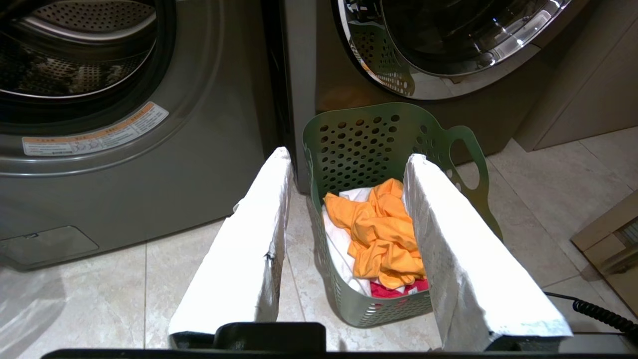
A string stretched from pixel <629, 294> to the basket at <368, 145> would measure 0.66 meters.
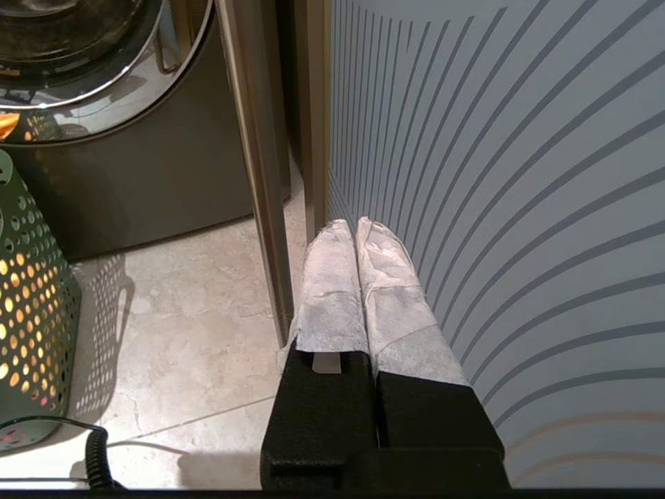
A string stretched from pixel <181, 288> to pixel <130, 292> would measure 0.10 meters.
